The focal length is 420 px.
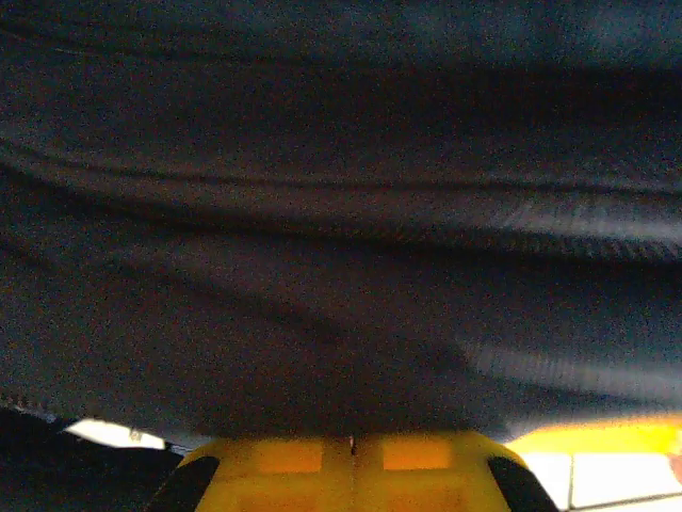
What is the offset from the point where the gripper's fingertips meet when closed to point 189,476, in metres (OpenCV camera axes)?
(-0.023, -0.003, -0.035)

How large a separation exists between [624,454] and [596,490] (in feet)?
0.096

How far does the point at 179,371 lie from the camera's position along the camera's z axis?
73 millimetres

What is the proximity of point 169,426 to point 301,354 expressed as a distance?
0.087ft

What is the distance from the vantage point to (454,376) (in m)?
0.069

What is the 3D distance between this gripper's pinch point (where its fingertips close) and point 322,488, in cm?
3.7

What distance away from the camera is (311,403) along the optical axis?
0.071 meters

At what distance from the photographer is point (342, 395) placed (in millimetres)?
71

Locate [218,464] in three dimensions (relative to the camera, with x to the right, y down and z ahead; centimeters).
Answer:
(-1.8, 3.1, 6.2)

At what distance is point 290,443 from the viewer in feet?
0.232

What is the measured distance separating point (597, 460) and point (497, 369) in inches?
10.23

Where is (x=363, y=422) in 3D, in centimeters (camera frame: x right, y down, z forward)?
(0.4, 2.8, 7.2)

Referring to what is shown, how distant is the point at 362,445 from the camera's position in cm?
6.8

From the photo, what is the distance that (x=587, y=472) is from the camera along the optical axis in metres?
0.261

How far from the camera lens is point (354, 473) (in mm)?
61

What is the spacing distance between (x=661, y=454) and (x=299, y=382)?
0.317 m

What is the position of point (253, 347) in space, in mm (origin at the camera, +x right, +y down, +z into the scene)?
(-15, 15, 73)

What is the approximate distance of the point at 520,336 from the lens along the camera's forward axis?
6.9 centimetres
